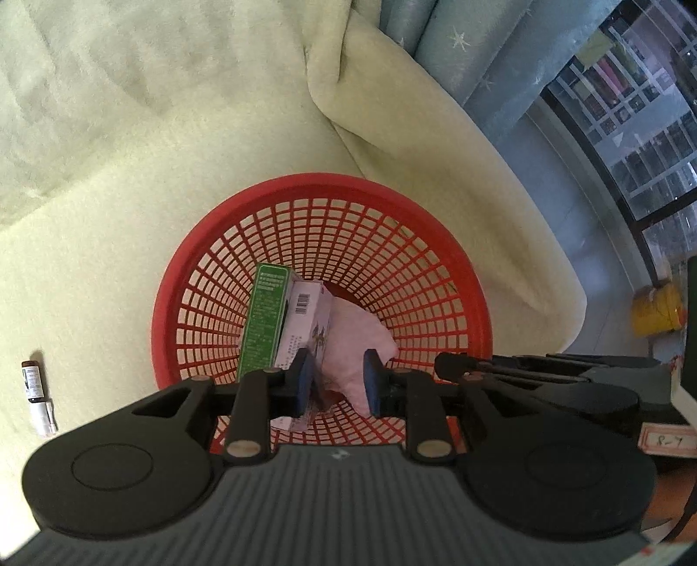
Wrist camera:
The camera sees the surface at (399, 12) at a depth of thirty-five centimetres.
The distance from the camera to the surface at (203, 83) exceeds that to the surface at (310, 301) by seven centimetres.
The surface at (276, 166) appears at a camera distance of forty-two centimetres.
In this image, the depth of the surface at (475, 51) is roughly thirty-four centimetres.
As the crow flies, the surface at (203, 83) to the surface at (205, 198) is sixteen centimetres.
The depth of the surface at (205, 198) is thirty-eight centimetres.
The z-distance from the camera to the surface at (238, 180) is forty centimetres.
